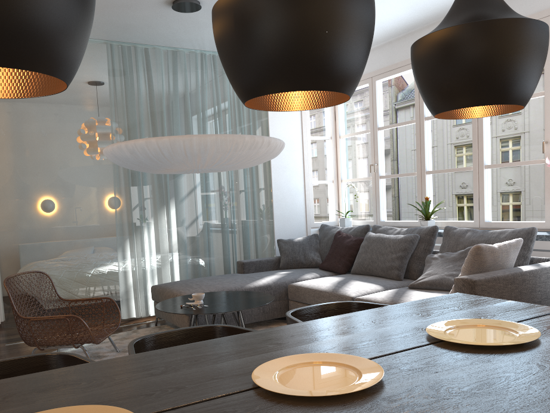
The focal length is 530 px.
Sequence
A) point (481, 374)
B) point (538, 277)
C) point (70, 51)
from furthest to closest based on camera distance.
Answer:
1. point (538, 277)
2. point (481, 374)
3. point (70, 51)

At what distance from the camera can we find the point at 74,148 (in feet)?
16.5

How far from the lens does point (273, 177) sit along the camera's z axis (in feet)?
20.1

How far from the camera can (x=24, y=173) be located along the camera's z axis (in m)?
4.80

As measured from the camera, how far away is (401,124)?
5640 millimetres

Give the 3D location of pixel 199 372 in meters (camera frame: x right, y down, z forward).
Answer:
(-0.22, 0.48, 1.49)

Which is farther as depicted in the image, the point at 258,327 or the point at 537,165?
the point at 537,165

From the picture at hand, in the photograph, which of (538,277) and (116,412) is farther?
(538,277)

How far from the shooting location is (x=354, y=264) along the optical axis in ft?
16.3

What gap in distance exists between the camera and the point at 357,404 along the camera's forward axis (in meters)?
1.20

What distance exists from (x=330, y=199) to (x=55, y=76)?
4314cm

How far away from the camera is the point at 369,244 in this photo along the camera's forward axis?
16.1 ft

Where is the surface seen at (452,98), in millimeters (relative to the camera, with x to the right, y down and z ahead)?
(538, -326, 1639)

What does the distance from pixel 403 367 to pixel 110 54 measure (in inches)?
183

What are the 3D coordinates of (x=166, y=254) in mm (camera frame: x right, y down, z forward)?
(-1128, 503, 5452)

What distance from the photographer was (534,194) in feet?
189

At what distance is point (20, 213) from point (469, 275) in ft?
12.6

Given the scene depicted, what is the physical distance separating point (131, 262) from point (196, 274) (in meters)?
0.72

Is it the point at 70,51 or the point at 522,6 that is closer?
the point at 70,51

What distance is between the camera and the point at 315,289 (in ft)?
14.6

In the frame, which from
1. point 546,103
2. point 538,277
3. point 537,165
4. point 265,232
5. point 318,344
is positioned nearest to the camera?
point 318,344

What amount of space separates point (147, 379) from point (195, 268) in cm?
418

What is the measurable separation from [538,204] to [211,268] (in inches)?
2334
